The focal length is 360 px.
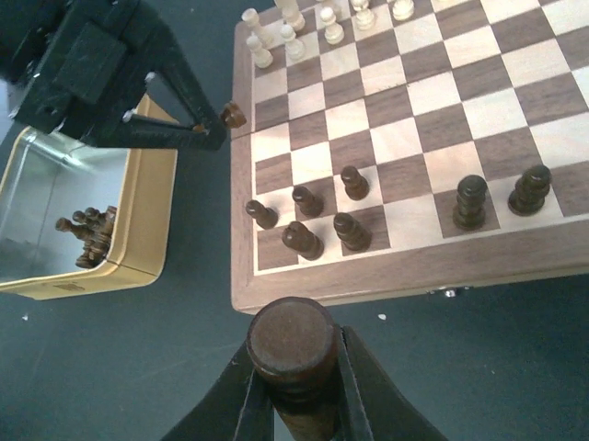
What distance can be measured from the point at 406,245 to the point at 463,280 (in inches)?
1.45

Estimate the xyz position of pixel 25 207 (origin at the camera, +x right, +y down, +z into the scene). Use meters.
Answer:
(-0.293, -0.016, 0.394)

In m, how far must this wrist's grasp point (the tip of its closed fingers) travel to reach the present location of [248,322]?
0.18

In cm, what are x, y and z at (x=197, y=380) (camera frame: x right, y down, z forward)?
(-7.0, 12.0, 26.8)

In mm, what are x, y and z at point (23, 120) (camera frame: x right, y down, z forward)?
(-97, -37, 129)

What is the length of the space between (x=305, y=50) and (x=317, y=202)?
0.15m

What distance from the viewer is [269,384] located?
2.56 inches

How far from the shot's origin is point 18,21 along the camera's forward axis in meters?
0.13

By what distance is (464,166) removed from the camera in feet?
0.72

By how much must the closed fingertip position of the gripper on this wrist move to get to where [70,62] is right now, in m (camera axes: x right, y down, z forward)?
(-0.082, -0.091, 0.032)

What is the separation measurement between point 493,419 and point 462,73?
21.3cm

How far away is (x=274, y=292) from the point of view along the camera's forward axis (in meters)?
0.24

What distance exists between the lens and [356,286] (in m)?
0.22

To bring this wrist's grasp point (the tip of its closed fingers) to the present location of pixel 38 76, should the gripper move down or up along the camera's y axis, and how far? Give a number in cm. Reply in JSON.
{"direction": "up", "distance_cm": 8.4}

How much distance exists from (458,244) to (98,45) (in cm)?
20.0

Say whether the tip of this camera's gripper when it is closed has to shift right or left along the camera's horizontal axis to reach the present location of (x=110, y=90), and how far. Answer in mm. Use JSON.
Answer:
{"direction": "left", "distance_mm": 81}

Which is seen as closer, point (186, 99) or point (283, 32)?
point (186, 99)

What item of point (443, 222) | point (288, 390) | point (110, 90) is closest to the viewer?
point (288, 390)

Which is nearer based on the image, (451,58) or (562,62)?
(562,62)

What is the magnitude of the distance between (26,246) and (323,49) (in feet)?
1.21

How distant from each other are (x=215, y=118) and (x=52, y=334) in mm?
290

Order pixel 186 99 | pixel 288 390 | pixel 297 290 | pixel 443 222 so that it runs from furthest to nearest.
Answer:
pixel 297 290 > pixel 443 222 > pixel 186 99 > pixel 288 390

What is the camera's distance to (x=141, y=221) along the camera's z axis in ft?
0.99

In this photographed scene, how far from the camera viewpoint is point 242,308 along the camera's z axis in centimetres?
24.8

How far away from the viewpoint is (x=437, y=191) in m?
0.22

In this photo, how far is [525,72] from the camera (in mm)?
224

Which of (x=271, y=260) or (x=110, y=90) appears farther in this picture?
(x=271, y=260)
